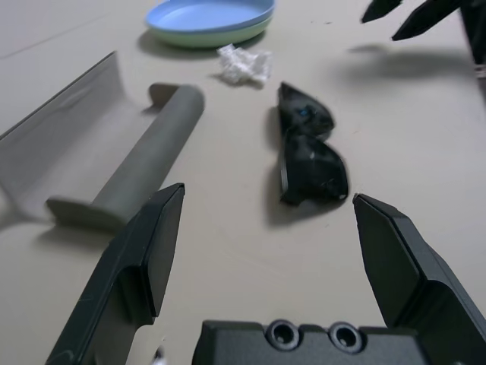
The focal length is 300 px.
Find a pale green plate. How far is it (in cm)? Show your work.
Position in the image: (227, 34)
Endpoints: (160, 38), (262, 31)
Span in the image = sqrt((262 - 160)^2 + (38 - 31)^2) = 102 px
Physical span: about 14.2 cm
Depth = focal length * physical span / span in the image = 300 * 14.2 / 102 = 41.8 cm
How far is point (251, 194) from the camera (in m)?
0.218
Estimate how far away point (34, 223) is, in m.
0.202
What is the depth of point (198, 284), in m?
0.171
